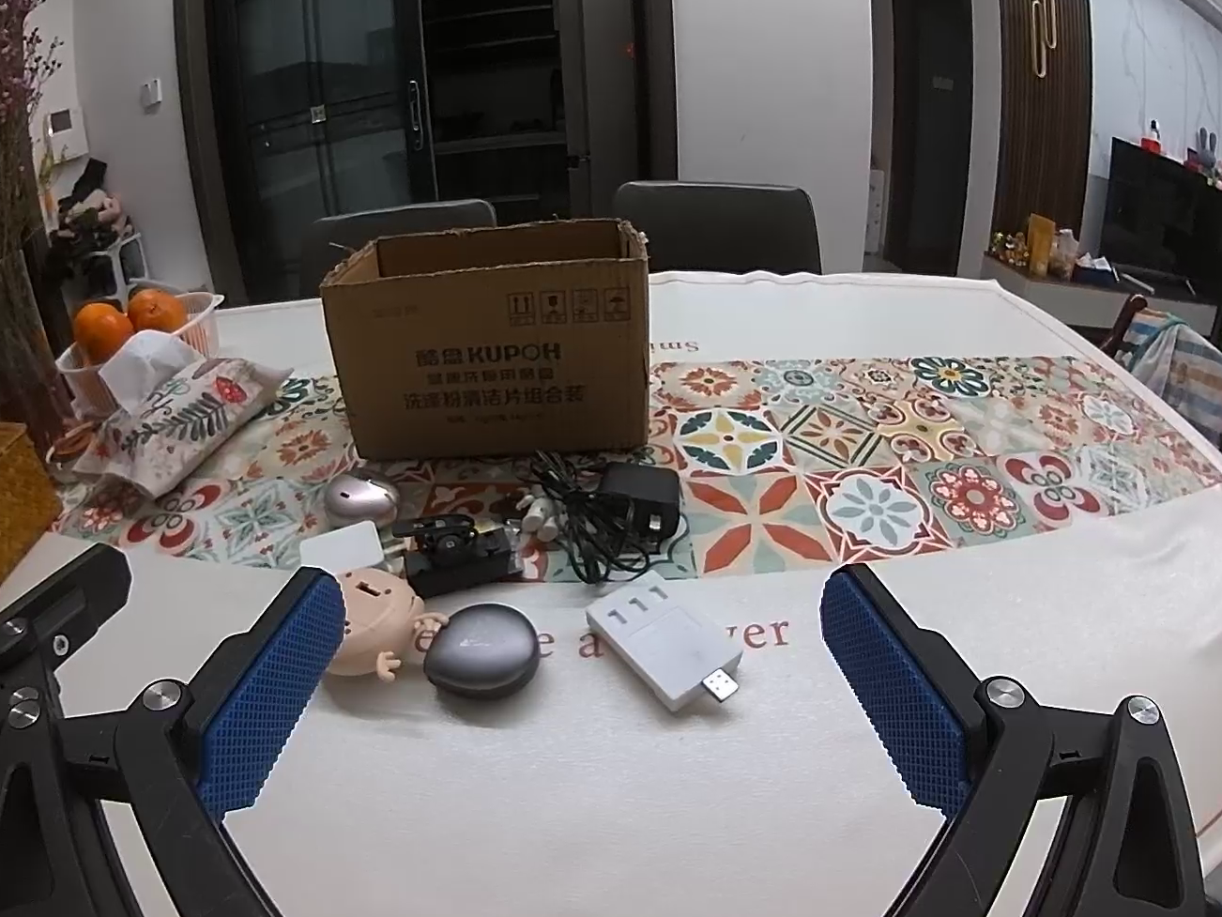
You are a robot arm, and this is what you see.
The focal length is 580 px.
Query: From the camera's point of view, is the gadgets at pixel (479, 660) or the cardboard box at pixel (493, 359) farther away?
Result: the cardboard box
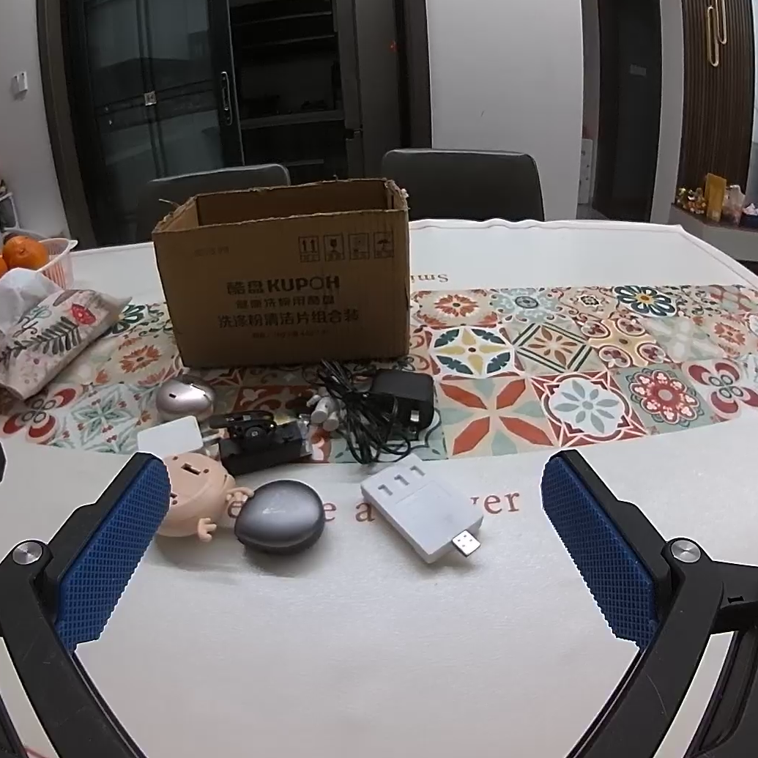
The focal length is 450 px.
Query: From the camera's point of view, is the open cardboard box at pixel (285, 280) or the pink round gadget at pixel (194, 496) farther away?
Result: the open cardboard box
